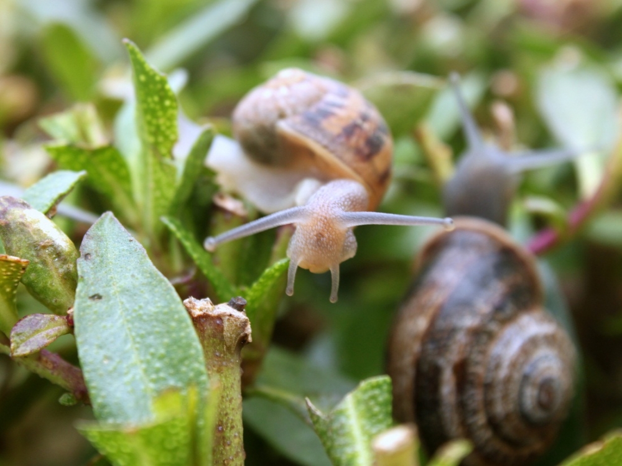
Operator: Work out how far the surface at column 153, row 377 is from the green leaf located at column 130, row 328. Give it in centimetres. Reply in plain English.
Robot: Going straight from the surface at column 153, row 377 to the green leaf located at column 130, row 328 covers 0.7 cm.
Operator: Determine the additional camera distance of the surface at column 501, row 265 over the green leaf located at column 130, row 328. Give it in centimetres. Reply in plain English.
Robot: With the green leaf located at column 130, row 328 set to zero depth, the surface at column 501, row 265 sits at 5.7 cm.
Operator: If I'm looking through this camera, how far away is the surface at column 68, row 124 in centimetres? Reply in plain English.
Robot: In this image, the depth of the surface at column 68, row 124 is roughly 16.4 cm.
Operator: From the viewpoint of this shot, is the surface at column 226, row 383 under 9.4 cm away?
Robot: nope
